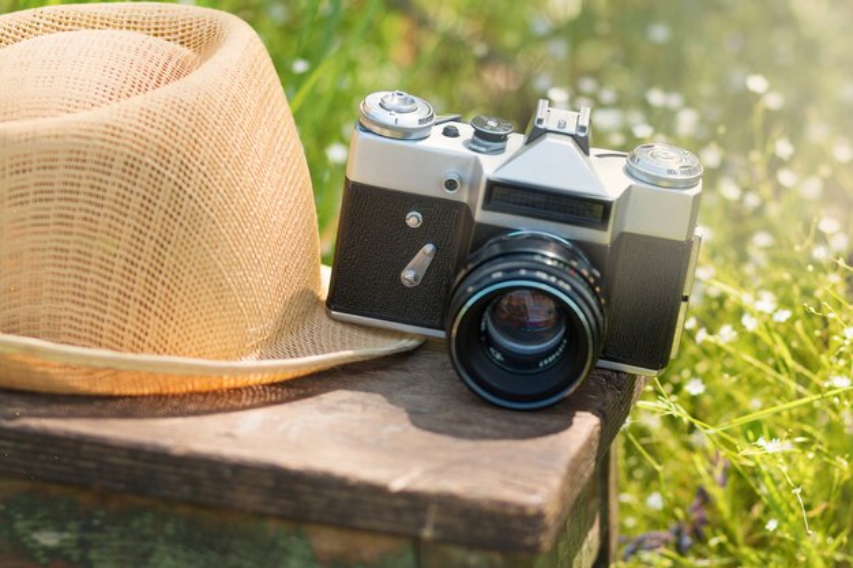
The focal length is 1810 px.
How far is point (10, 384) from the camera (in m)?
0.64
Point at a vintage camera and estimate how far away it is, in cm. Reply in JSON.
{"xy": [515, 244], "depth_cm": 65.8}
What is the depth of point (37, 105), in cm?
65.6
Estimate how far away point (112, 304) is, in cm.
63.5
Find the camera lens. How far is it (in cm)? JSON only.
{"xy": [526, 320], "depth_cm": 68.1}
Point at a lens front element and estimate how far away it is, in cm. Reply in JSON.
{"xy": [523, 330], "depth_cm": 68.2}
